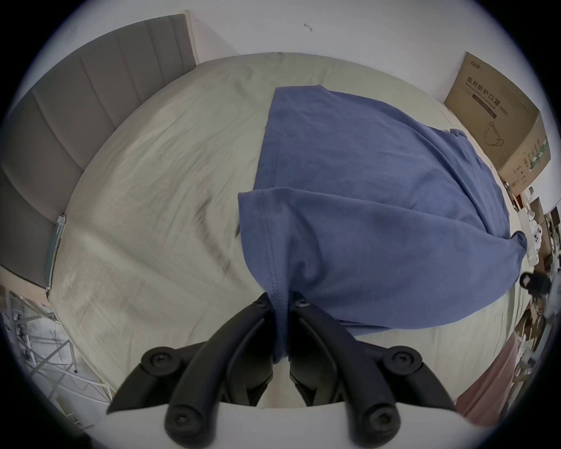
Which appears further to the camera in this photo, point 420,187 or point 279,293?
point 420,187

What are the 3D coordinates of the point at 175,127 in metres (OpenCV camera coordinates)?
(-0.178, -0.166, 0.214)

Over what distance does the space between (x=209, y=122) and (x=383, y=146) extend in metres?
0.26

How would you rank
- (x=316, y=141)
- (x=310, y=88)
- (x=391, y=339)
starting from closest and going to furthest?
(x=391, y=339), (x=316, y=141), (x=310, y=88)

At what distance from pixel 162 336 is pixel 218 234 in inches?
4.22

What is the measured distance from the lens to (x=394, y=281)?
0.381 feet

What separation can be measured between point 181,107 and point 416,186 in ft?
1.43

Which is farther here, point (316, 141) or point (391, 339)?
point (316, 141)

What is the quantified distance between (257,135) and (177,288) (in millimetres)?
192

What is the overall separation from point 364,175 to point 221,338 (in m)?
0.19

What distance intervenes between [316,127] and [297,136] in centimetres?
3.5

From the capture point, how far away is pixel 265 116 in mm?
211

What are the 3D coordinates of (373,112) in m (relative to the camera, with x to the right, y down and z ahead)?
(0.168, -0.204, 0.223)

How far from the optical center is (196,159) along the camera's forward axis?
0.574 feet

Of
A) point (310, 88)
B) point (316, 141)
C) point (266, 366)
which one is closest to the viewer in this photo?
point (266, 366)

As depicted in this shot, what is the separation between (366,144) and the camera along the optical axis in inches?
7.30

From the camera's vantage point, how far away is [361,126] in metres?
0.20

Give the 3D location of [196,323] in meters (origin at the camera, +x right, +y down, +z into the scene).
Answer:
(-0.066, 0.077, 0.105)

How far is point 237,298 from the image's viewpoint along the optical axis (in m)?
0.12

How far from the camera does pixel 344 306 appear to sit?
0.12m

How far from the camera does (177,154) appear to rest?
0.18 m

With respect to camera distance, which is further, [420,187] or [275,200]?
[420,187]

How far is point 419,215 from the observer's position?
13.1 centimetres
